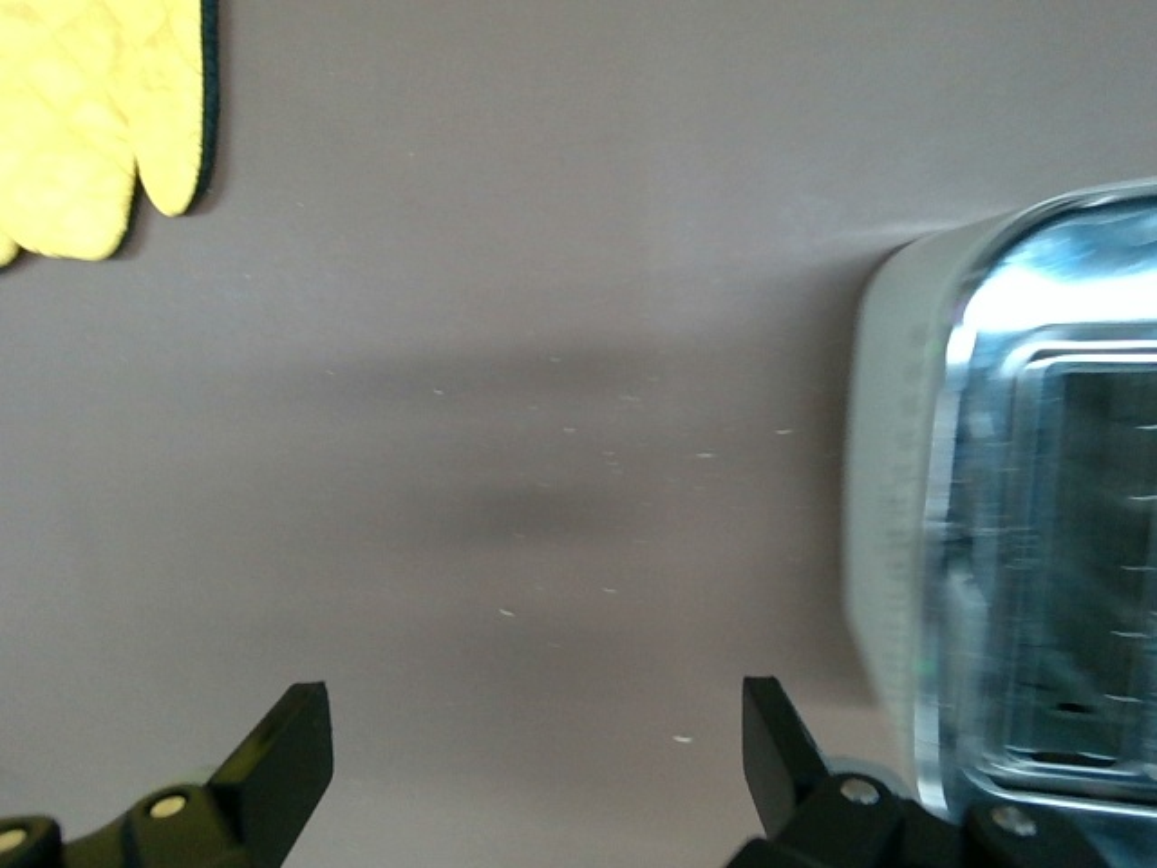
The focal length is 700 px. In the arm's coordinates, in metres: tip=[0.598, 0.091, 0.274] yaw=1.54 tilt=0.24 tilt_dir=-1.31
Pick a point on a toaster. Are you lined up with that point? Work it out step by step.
Toaster: at (1031, 543)
Spot straight below the gripper: (662, 451)
Offset right in the picture: about 0.142 m
Offset up in the picture: about 0.009 m (measured in the arm's xy plane; from this camera angle, the point appears below the landing spot)
Picture right, in the arm's axes = (cos(yaw), sin(yaw)) = (cos(1.54), sin(1.54)) = (0.031, 1.000)
Picture up, in the arm's axes = (-sin(yaw), cos(yaw)) = (-1.000, 0.031)
Move = offset right * picture right + offset up * picture up = 0.142 * (0.031, 1.000) + 0.009 * (-1.000, 0.031) = (-0.005, 0.142) m
New position = tip + move = (0.598, 0.091) + (-0.005, 0.142) = (0.593, 0.233) m
Distance to move = sqrt((-0.005)^2 + 0.142^2) = 0.142 m
Lined up (within 0.02 m)? 0.142 >= 0.02, so no
